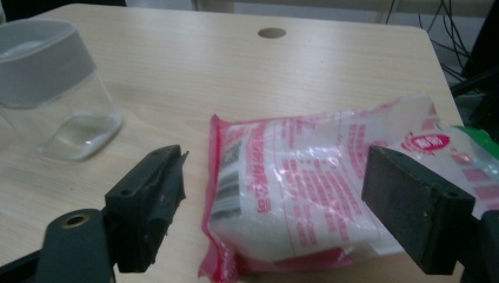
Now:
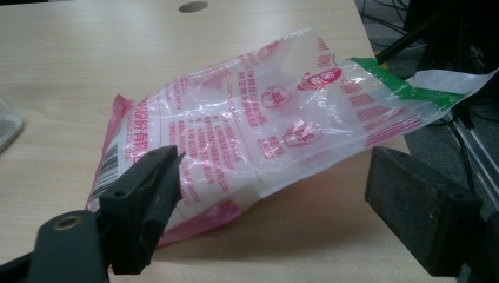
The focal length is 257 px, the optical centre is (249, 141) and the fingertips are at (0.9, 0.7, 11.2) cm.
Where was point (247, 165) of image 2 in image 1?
[368, 221]
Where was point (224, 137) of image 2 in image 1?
[338, 186]
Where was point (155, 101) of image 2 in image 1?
[271, 137]
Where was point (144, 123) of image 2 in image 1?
[260, 156]
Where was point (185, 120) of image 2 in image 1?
[296, 160]
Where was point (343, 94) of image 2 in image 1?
[454, 165]
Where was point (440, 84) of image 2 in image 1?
out of view
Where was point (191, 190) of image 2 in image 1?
[310, 232]
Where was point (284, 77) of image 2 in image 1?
[390, 134]
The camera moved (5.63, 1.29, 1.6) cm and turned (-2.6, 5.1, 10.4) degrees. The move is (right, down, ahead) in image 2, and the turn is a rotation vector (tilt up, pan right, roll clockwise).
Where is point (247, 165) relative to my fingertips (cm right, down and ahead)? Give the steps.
Match in image 1: (368, 221)
Lens distortion: small
Without the rotation = (368, 221) rotated by (2.6, -5.1, -10.4) degrees = (351, 186)
Shift in x = 351 - 247 = 104 px
Pixels from centre = 351 - 249 = 102 px
Depth = (focal length * move right - pixels from centre * move ahead) / shift = (257 * 5.63 - 102 * 1.6) / 104 = (1446.91 - 163.2) / 104 = 1283.71 / 104 = 12.3 cm
Right of the camera = (x - centre x) * depth / focal length = (247 - 249) * 12.3 / 257 = -0.1 cm
Down from the camera = (y - centre y) * depth / focal length = (165 - 141) * 12.3 / 257 = 1.1 cm
From the fingertips = (right, down, depth) - fingertips = (-0.1, 1.1, 12.3) - (0.9, 0.7, 11.2) = (-1.0, 0.4, 1.1) cm
Between the fingers? maybe
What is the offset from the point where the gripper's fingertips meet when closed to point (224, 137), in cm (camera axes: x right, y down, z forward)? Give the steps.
Match in image 1: (338, 186)
Lens distortion: small
Without the rotation = (338, 186) rotated by (2.6, -5.1, -10.4) degrees = (318, 159)
Shift in x = 318 - 224 = 94 px
Pixels from centre = 318 - 249 = 69 px
Depth = (focal length * move right - pixels from centre * move ahead) / shift = (257 * 5.63 - 69 * 1.6) / 94 = (1446.91 - 110.4) / 94 = 1336.51 / 94 = 14.2 cm
Right of the camera = (x - centre x) * depth / focal length = (224 - 249) * 14.2 / 257 = -1.4 cm
Down from the camera = (y - centre y) * depth / focal length = (137 - 141) * 14.2 / 257 = -0.2 cm
From the fingertips = (right, down, depth) - fingertips = (-1.4, -0.2, 14.2) - (0.9, 0.7, 11.2) = (-2.3, -0.9, 3.0) cm
Between the fingers? no
